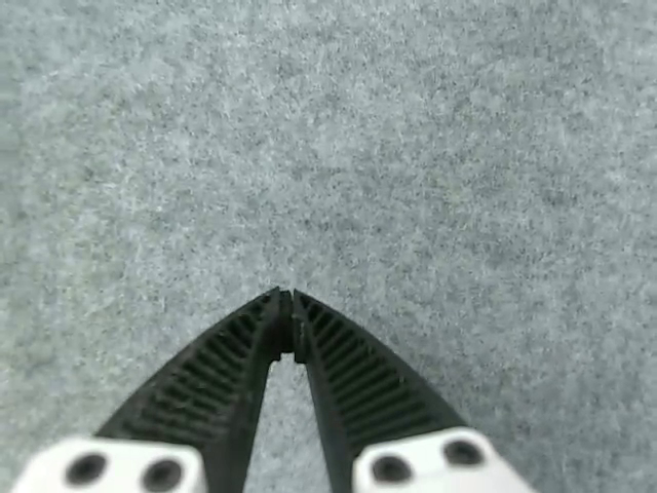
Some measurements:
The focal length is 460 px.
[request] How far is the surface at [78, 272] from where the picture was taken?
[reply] 0.153 metres
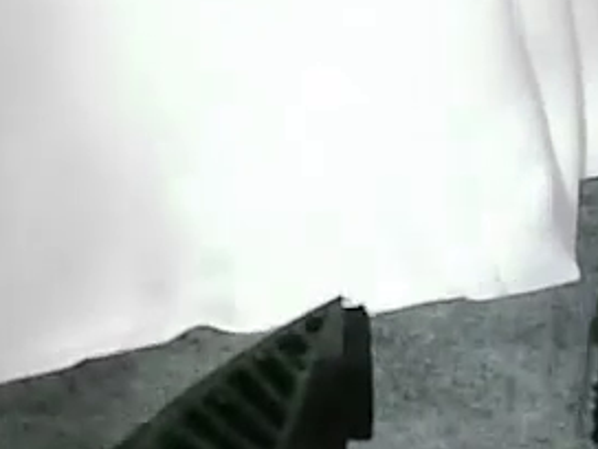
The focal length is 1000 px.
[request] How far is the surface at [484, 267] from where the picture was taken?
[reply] 0.191 metres
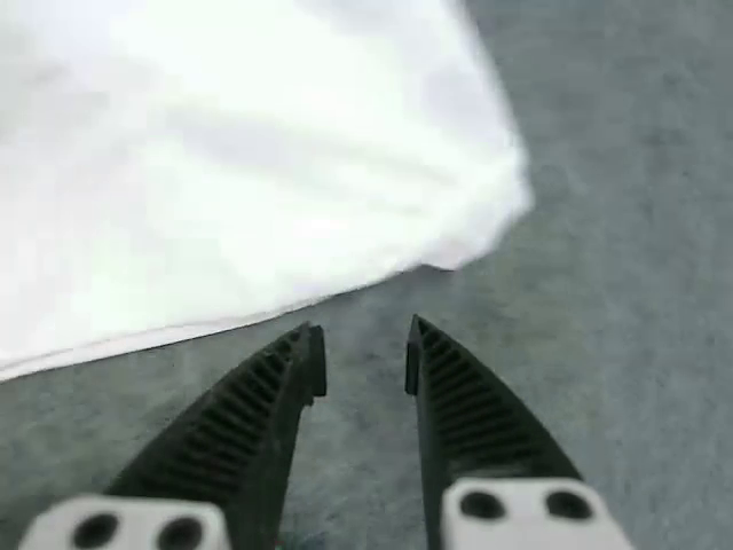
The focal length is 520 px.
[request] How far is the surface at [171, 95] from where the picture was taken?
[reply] 0.182 metres
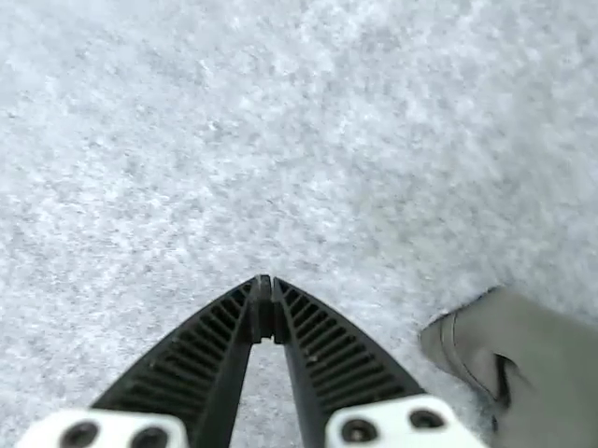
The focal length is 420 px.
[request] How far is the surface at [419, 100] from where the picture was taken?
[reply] 0.168 metres
